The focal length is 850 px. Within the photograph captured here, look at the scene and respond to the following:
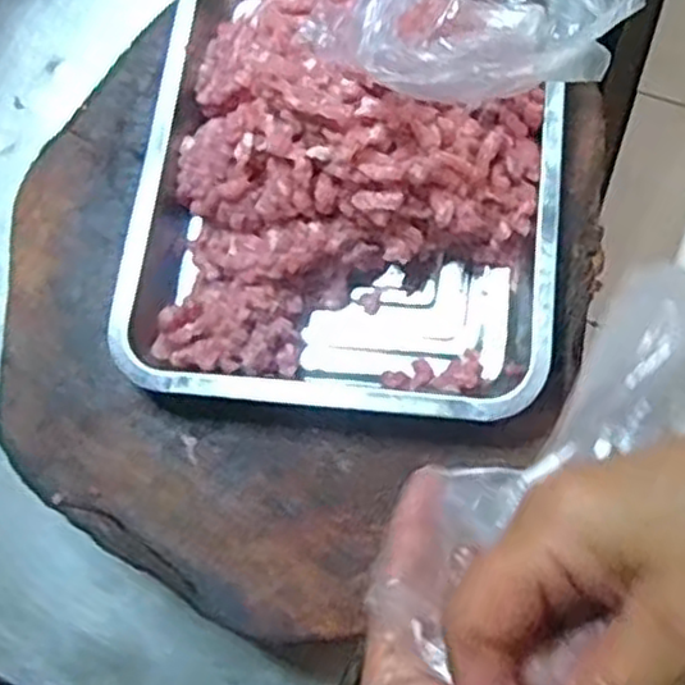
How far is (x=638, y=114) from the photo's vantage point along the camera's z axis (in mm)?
1261

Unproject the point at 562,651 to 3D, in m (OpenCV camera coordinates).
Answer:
(0.068, 0.093, 0.268)

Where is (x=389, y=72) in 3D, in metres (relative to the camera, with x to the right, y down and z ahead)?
(0.024, -0.134, 0.406)

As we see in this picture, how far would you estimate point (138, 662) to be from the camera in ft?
2.005

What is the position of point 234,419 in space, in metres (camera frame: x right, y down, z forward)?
(-0.062, 0.044, 0.532)

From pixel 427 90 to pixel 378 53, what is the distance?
1.20 inches

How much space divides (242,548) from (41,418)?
145 millimetres

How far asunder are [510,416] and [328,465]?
114 mm

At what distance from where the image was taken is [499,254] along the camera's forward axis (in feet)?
1.702

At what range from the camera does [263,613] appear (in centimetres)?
50.8

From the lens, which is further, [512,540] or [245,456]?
[245,456]

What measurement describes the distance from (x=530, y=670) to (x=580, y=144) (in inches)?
14.27

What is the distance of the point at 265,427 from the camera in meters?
0.528

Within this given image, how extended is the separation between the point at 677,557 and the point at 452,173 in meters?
0.282

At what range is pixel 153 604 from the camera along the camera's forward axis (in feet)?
2.049

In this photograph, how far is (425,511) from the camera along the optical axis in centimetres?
33.0

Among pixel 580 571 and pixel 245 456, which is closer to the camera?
pixel 580 571

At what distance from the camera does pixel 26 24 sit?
716 millimetres

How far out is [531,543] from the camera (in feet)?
0.808

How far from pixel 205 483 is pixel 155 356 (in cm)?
8.1
